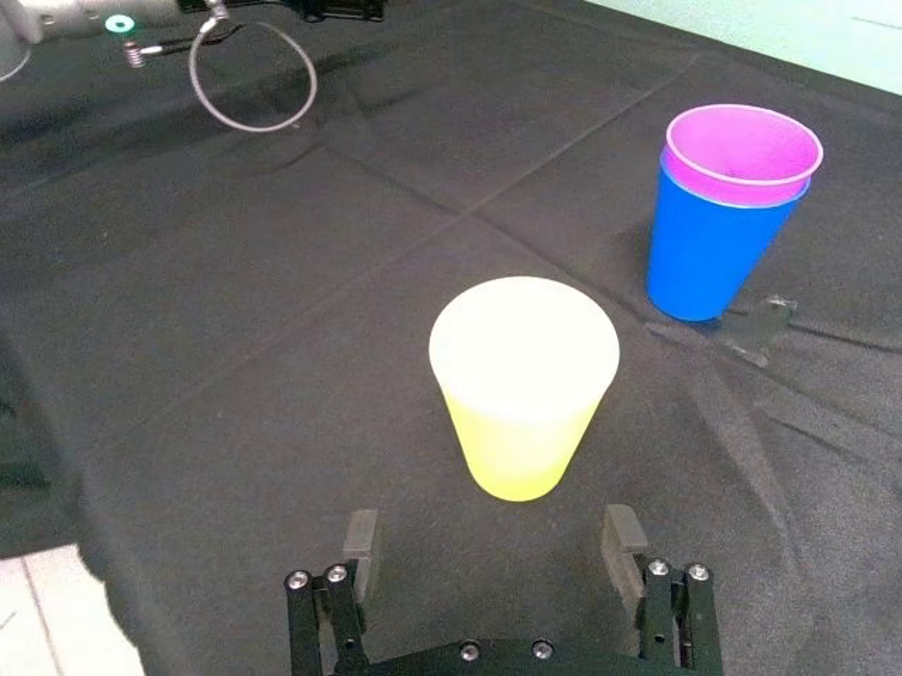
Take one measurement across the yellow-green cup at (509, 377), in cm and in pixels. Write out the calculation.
Actual span ~ 7.8 cm
Edges: (466, 460), (559, 283)
Span in the image = sqrt((559 - 466)**2 + (460 - 283)**2) = 200 px
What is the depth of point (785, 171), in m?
0.252
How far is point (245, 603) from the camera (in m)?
0.219
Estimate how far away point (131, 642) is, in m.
0.212
